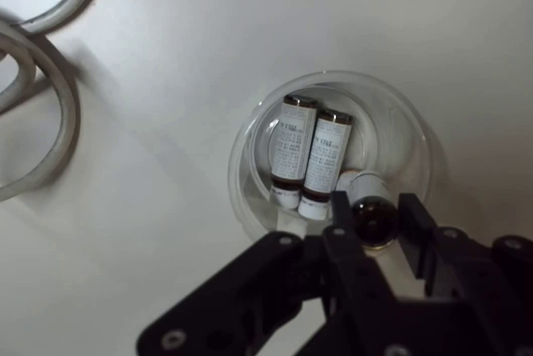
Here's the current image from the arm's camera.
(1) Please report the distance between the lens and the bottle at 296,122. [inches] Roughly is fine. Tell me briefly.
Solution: The estimated depth of the bottle at 296,122 from the camera is 10 in.
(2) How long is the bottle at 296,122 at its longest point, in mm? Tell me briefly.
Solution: Judging from the image, the bottle at 296,122 is about 82 mm long.
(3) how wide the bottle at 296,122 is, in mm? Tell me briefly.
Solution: To grasp the bottle at 296,122, the gripper must open about 24 mm.
